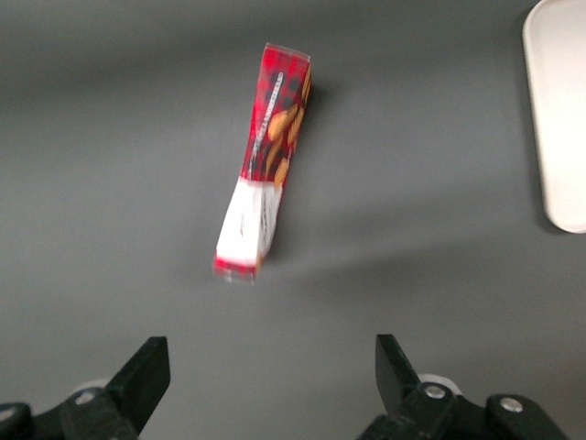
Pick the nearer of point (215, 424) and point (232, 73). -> point (232, 73)
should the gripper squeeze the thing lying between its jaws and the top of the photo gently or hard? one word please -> gently
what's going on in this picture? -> a long red and white package lies on a grey surface in front of two black gripper fingers, with part of a pale tray-like object at the right edge.
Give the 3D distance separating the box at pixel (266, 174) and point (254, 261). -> ~83 mm
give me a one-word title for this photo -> package
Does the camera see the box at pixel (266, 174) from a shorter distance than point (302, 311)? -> yes
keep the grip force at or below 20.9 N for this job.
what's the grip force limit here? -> 20.9 N
